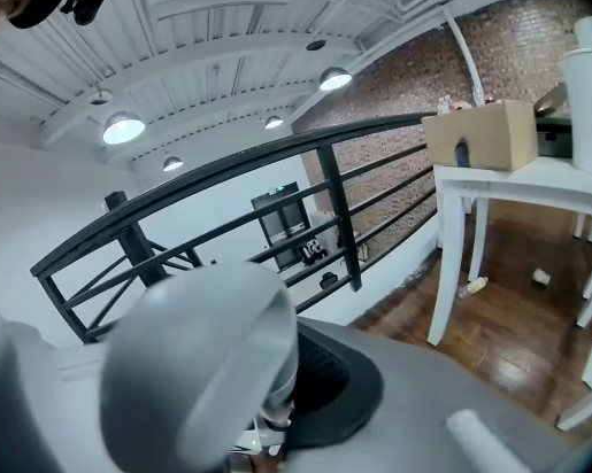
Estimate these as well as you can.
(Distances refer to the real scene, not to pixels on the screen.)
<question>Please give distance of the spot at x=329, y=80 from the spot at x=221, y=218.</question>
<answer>4.6 meters.</answer>
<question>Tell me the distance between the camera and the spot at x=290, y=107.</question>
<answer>5.3 meters.</answer>
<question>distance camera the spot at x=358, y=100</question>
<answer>3.2 meters.</answer>
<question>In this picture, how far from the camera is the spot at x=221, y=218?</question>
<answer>5.2 meters.</answer>
